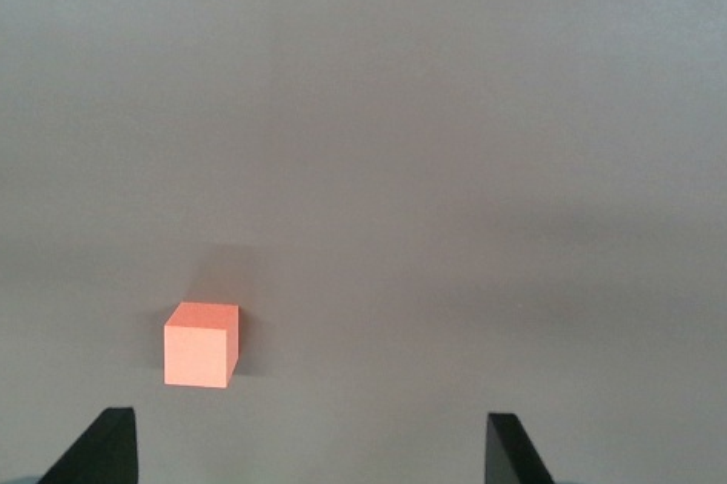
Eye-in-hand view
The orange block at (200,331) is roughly 6.9 centimetres across.
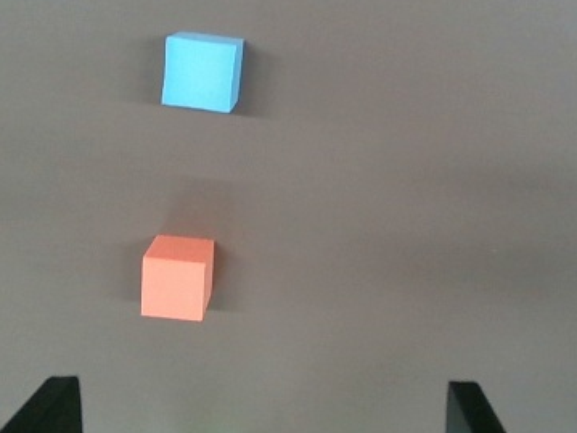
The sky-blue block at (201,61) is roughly 6.5 centimetres across.
